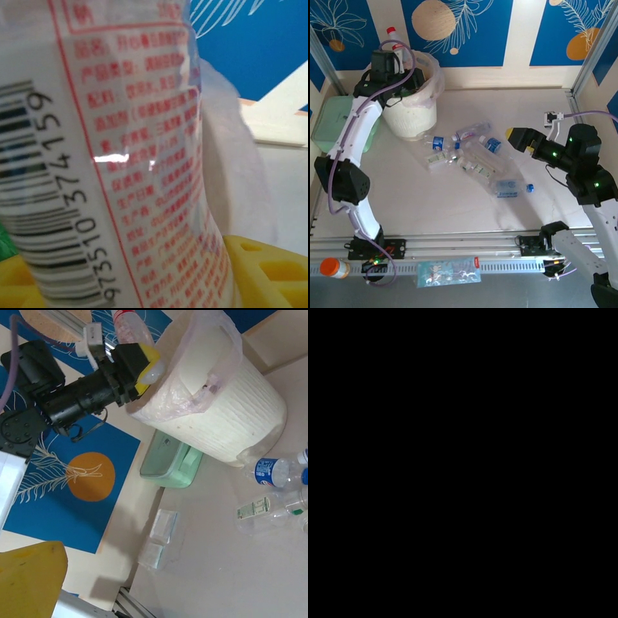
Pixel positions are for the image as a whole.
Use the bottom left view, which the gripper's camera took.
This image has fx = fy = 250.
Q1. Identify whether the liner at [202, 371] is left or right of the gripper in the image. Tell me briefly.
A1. Right, no doubt.

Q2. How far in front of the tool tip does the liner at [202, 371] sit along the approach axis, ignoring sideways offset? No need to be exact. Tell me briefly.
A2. Close to 38 centimetres.

